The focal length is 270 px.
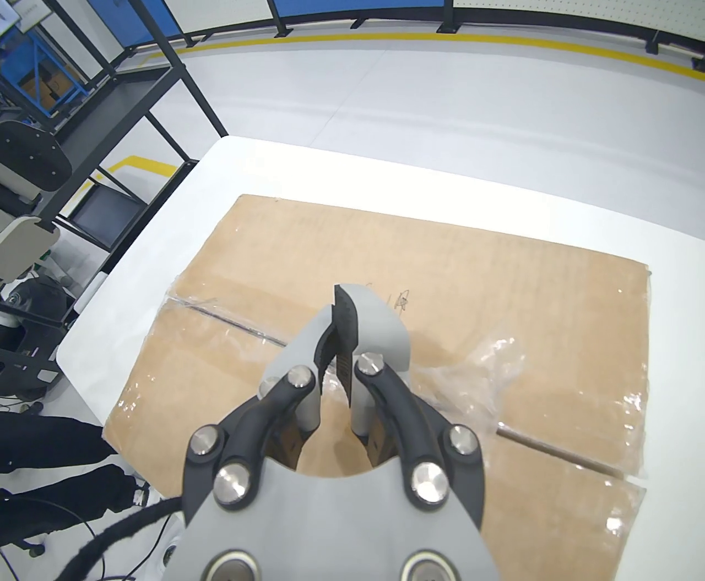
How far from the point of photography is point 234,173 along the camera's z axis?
0.543 meters

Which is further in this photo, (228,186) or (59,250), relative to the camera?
(59,250)

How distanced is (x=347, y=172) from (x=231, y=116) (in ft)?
6.456

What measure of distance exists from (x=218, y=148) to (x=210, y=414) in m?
0.625

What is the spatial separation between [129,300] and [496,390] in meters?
0.580

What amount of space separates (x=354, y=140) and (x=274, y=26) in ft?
6.630

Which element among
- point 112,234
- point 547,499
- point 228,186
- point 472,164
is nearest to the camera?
point 547,499

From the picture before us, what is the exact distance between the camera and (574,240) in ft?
1.015

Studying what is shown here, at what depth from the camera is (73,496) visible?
2.116ft

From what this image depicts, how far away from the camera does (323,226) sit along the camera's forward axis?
0.215 meters

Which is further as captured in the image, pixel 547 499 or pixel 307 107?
pixel 307 107

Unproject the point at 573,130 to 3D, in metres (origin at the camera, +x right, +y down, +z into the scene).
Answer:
(1.053, -0.768, 1.125)

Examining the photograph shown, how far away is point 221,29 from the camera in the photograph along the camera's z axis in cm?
246.4

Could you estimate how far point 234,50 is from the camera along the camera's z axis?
2.359 m

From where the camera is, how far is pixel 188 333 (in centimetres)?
20.6

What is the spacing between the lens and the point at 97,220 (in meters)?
1.579

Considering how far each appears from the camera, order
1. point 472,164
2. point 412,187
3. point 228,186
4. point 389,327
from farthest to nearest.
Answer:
point 472,164
point 228,186
point 412,187
point 389,327

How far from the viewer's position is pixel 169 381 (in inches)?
7.62

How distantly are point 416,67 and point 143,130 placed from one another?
2.204m

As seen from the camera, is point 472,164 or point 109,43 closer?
point 472,164

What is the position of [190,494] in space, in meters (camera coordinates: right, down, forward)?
(-0.036, 0.046, 0.061)

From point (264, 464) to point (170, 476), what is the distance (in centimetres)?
15.7

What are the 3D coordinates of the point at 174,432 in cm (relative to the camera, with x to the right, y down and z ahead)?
(-11.4, 9.1, 17.7)
